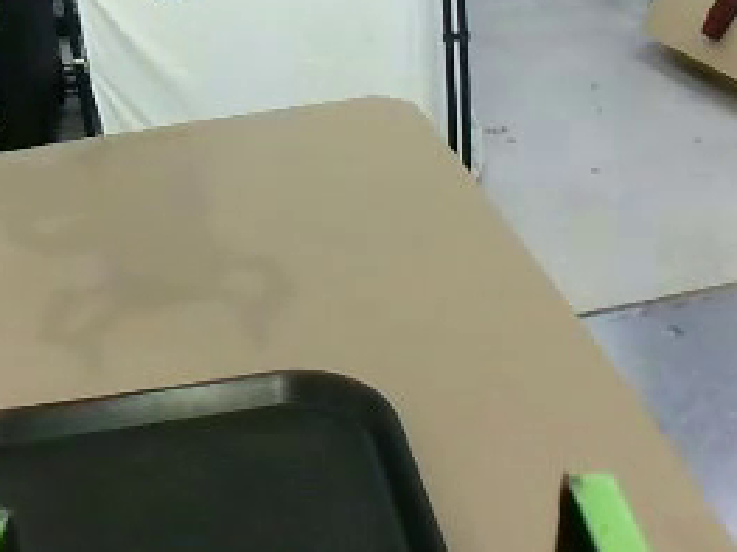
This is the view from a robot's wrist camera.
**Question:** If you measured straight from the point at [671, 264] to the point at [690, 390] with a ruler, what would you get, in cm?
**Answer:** Estimated: 53.5 centimeters.

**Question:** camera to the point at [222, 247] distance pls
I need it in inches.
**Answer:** Depth: 26.6 inches.

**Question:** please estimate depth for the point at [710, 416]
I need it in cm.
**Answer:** Close to 196.0 centimeters.

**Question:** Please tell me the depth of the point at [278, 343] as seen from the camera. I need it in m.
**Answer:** Estimated at 0.571 meters.

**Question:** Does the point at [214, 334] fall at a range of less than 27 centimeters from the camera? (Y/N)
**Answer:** N.

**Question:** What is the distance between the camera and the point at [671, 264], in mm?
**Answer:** The depth is 2503 millimeters.

